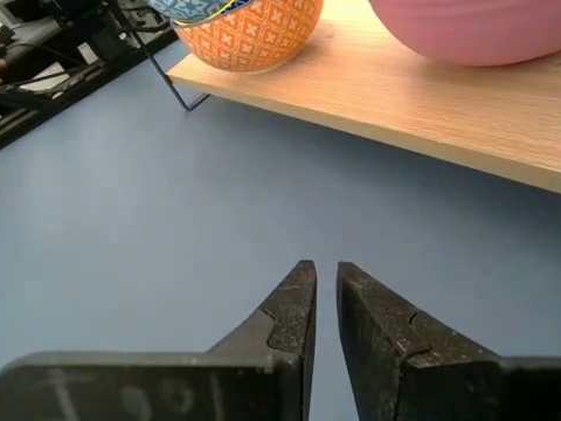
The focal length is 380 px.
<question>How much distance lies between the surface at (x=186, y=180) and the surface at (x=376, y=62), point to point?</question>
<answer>17.2 centimetres.</answer>
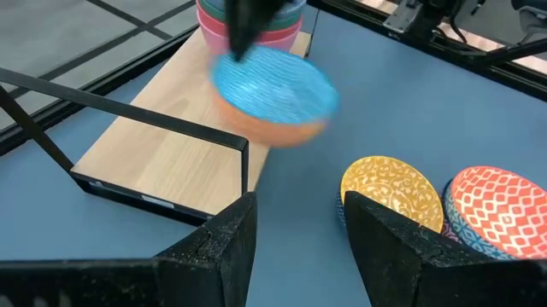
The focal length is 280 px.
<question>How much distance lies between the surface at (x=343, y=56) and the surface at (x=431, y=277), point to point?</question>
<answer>60.5 centimetres.</answer>
